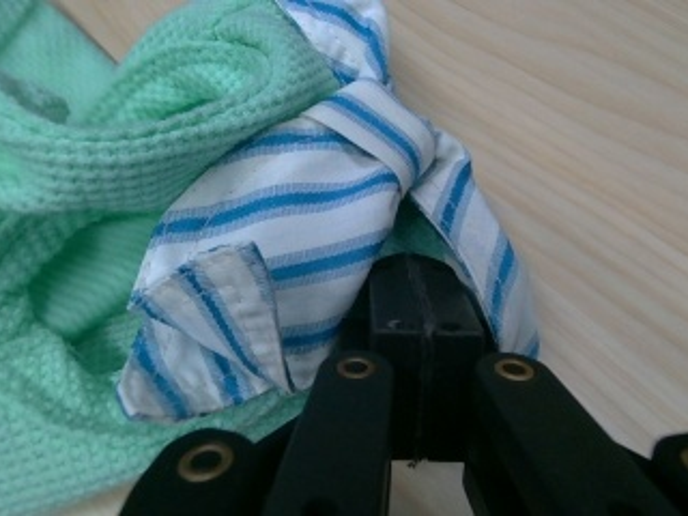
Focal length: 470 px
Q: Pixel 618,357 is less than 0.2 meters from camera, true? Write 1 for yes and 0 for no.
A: 1
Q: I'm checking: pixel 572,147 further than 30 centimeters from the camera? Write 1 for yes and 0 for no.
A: 0
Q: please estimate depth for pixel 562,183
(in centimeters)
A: Approximately 13.5 centimeters.
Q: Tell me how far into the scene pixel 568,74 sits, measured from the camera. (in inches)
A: Approximately 6.0 inches.
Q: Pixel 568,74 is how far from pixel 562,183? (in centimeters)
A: Approximately 4.5 centimeters.
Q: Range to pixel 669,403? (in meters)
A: Approximately 0.109 meters.
